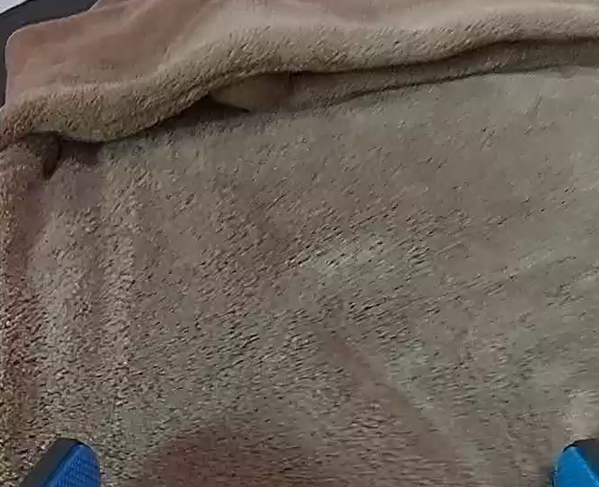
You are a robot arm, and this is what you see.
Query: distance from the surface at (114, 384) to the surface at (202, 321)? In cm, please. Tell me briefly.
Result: Close to 3.0 cm.
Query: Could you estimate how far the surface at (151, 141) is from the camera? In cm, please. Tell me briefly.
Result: Depth: 22.1 cm.
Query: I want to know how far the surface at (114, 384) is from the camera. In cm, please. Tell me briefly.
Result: Looks like 13.7 cm.
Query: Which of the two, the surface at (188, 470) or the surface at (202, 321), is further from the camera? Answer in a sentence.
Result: The surface at (202, 321) is farther.
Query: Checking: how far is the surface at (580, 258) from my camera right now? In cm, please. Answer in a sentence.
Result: I'd say 14.8 cm.
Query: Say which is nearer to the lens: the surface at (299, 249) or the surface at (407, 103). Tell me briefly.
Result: The surface at (299, 249).
